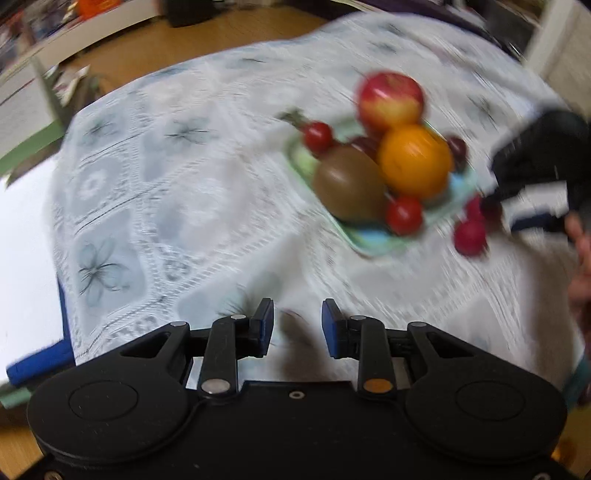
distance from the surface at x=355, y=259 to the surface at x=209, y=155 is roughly 170 millimetres
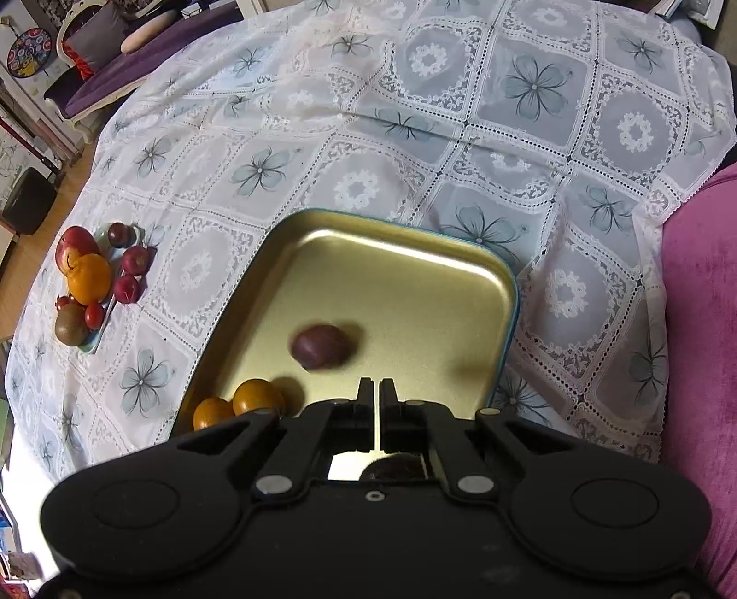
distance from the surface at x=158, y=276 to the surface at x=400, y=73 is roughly 365 millimetres
